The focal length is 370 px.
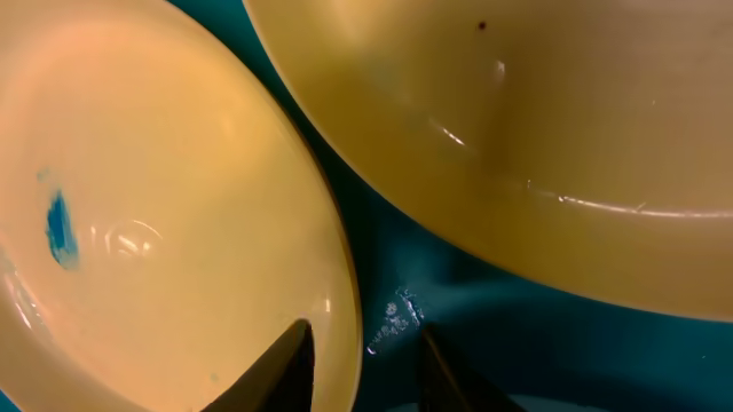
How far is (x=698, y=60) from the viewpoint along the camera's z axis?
0.07 meters

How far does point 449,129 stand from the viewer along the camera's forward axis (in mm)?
90

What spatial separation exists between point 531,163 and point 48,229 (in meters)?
0.18

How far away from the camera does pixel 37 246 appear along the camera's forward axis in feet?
0.50

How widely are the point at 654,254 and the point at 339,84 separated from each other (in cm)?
7.8

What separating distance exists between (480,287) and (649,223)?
0.145 ft

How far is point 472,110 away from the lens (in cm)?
8.8

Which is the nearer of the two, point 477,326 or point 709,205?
point 709,205

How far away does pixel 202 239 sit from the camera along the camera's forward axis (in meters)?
0.12

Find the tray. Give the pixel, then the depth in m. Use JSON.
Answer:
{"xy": [458, 298], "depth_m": 0.109}

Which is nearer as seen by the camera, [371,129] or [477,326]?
[371,129]

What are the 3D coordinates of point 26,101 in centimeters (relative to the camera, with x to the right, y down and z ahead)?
(-12.1, -3.7, 13.3)

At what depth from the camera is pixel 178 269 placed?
0.438 feet

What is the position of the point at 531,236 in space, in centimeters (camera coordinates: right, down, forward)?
(3.7, 0.7, 8.2)

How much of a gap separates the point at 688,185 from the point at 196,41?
12.7 cm

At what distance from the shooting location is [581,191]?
0.08 meters

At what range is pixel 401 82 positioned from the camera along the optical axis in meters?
0.09

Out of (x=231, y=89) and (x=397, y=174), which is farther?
(x=231, y=89)
